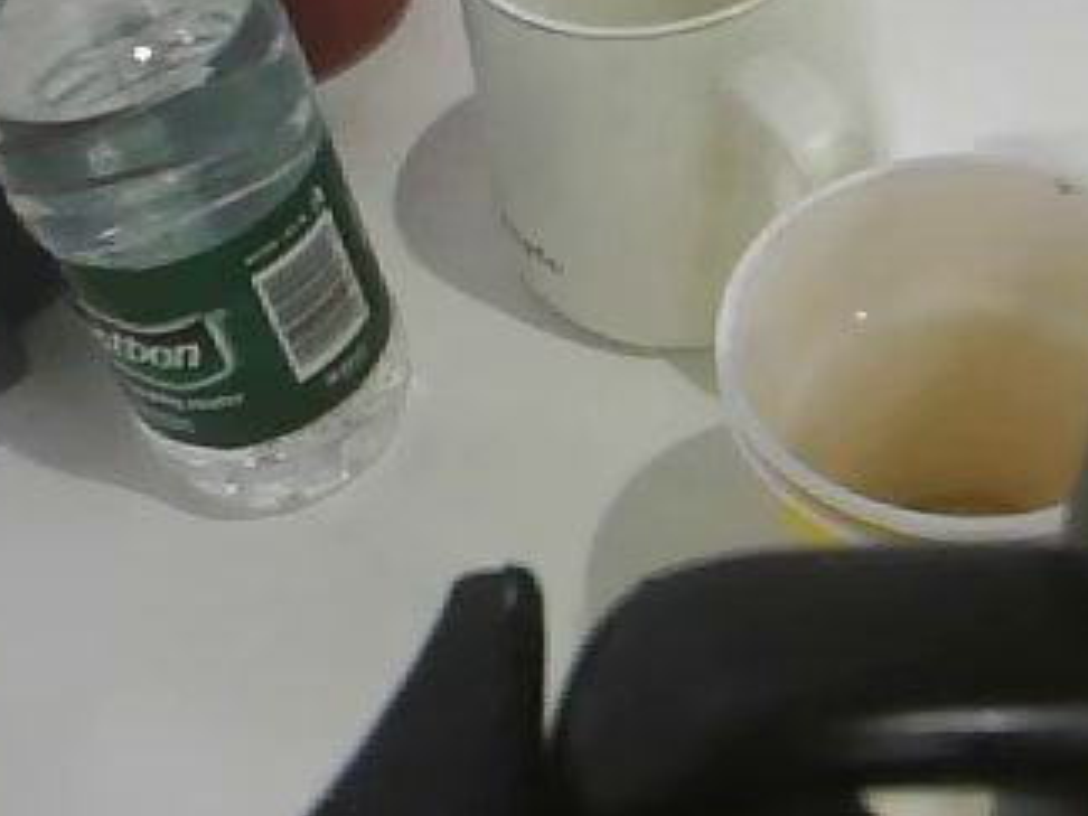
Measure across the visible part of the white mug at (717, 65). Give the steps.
True size ≈ 7.8 cm
Opposite edges: (482, 101), (864, 44)
Apparent size = √((864 - 482)² + (101 - 44)²) = 386 px
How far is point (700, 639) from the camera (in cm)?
8.8
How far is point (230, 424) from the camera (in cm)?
32.4
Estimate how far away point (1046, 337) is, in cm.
27.9
